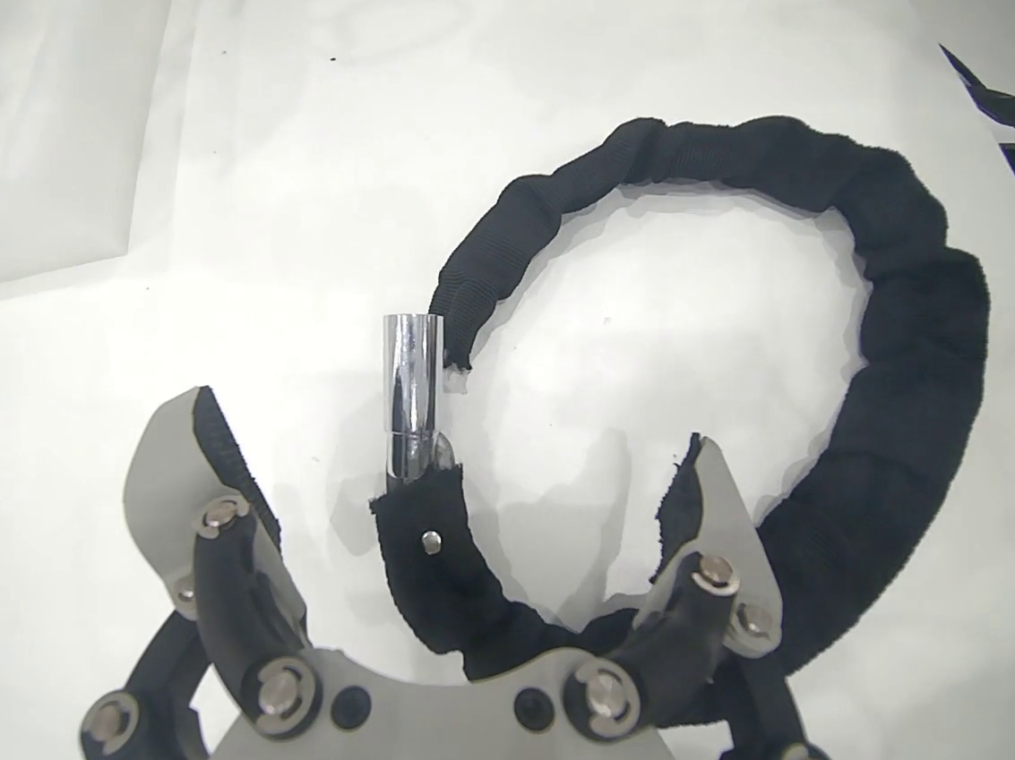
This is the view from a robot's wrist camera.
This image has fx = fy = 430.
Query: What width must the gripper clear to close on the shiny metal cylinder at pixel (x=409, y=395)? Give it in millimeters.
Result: 16 mm
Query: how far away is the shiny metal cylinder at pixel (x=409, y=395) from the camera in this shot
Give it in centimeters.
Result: 13.0 cm
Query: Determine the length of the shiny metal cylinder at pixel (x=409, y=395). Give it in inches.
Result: 2.0 in
